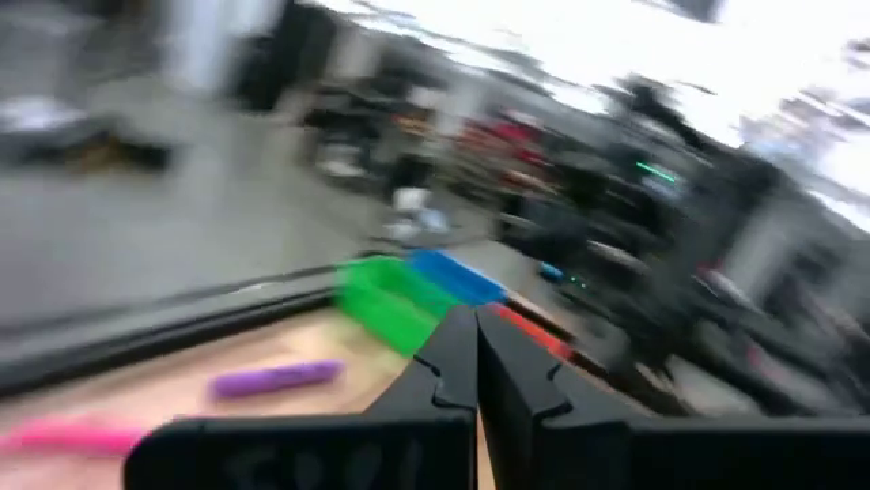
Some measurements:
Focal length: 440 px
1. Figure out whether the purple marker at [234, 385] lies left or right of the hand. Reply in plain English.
With the gripper as reference, the purple marker at [234, 385] sits to the left.
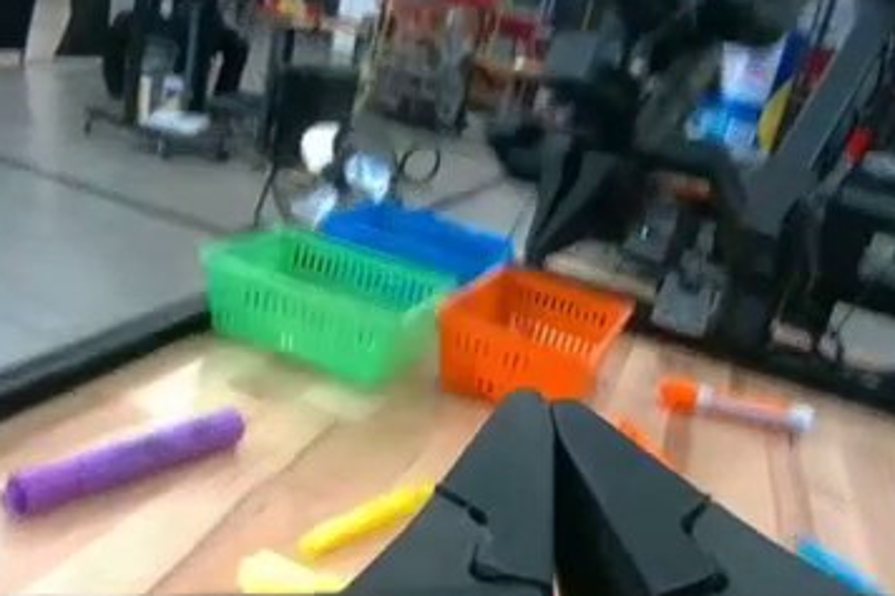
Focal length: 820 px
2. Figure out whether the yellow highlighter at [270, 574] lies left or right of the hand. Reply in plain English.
With the gripper as reference, the yellow highlighter at [270, 574] sits to the left.
